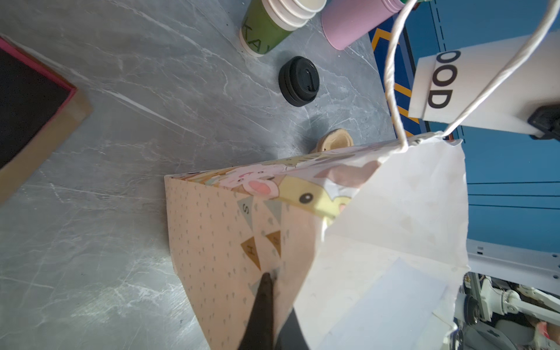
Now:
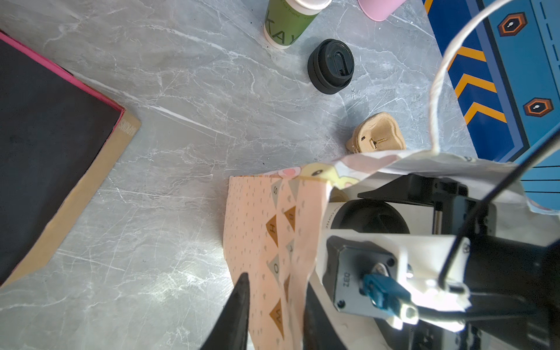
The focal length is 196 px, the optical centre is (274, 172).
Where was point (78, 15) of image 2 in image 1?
out of view
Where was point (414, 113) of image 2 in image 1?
[362, 133]
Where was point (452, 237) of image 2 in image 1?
moved
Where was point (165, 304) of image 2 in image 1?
[108, 325]
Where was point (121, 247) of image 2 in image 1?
[51, 258]
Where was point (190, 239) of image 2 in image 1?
[146, 246]
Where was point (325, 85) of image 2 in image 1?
[294, 97]
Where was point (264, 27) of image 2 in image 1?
[241, 32]
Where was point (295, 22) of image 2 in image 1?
[272, 34]
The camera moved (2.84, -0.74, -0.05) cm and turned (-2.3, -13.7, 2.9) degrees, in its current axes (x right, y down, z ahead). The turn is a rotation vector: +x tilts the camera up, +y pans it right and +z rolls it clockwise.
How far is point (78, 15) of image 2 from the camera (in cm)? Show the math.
In image 1: out of view, so can't triangulate
Depth by eye ≈ 26.6 cm
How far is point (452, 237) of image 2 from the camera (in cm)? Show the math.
In image 1: it moved, so can't triangulate
Depth by eye ≈ 12.6 cm
